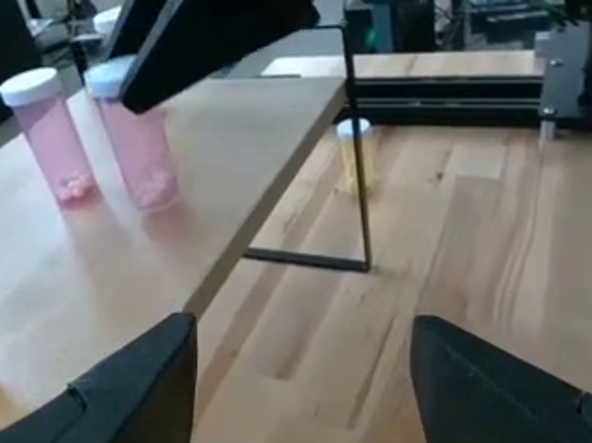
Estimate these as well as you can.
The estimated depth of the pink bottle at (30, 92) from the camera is 26.4cm.
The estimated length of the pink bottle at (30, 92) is 6.6cm.
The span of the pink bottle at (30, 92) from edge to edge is 2.2cm.
